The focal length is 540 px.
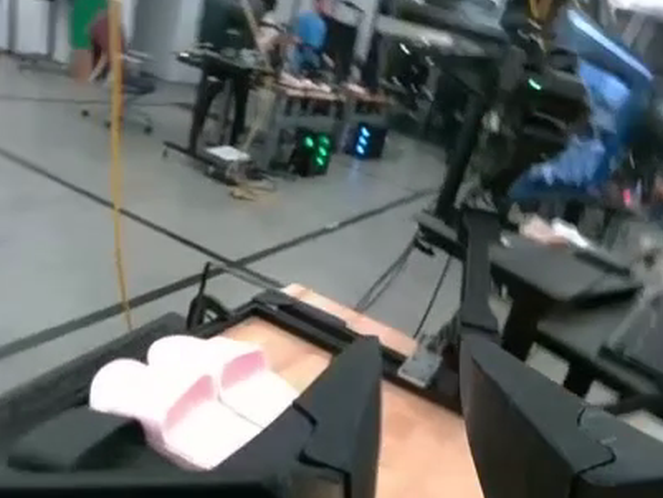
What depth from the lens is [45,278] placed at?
252.9 cm

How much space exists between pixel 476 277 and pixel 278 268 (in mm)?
2357

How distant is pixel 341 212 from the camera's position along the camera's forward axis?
4.381m

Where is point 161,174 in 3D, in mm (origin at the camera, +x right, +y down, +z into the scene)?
(-1296, -567, 4218)

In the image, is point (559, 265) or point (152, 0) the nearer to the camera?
point (559, 265)

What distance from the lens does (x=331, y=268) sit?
333.0 centimetres

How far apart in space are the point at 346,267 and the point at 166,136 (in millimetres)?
2482

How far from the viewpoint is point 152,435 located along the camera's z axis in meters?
0.531

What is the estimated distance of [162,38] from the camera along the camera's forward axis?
17.940ft

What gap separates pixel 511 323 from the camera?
3.543 feet

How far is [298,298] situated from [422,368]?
0.904 ft

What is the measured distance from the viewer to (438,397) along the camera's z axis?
0.843 meters

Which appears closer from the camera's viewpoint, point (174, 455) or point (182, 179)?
point (174, 455)

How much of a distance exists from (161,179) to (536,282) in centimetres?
353.3

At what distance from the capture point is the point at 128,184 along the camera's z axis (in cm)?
386.4

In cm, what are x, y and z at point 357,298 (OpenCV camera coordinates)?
(15.4, 28.2, 302.9)

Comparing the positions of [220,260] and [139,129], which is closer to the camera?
[220,260]
